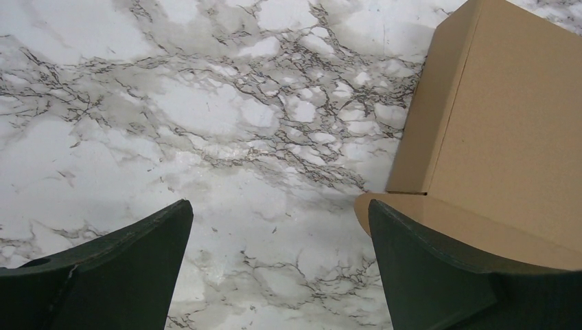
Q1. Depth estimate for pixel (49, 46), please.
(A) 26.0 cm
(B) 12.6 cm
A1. (A) 26.0 cm

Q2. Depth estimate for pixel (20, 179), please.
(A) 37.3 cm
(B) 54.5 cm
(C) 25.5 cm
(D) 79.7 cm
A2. (C) 25.5 cm

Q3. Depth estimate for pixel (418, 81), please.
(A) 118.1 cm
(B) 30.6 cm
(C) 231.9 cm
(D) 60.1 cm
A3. (B) 30.6 cm

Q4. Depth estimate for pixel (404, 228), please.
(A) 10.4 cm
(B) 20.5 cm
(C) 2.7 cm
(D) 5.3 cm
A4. (A) 10.4 cm

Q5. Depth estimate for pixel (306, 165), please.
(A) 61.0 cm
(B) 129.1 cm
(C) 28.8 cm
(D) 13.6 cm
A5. (C) 28.8 cm

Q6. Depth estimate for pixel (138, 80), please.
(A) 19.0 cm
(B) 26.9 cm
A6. (B) 26.9 cm

